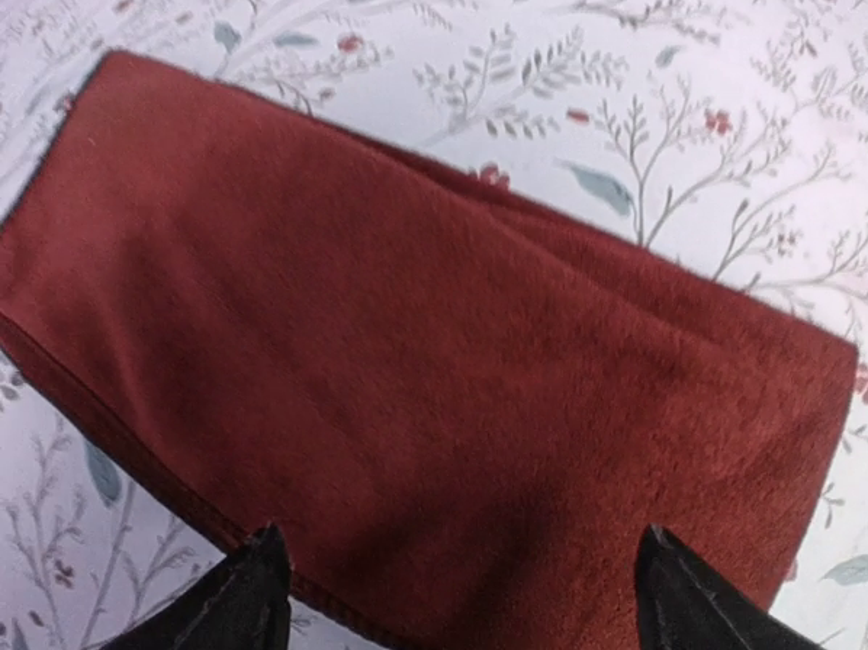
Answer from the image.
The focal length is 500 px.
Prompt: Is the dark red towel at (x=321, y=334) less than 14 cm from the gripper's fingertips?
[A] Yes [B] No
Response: [A]

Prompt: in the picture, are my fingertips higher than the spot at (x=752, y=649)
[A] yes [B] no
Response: [A]

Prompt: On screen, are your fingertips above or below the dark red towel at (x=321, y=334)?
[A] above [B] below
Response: [B]

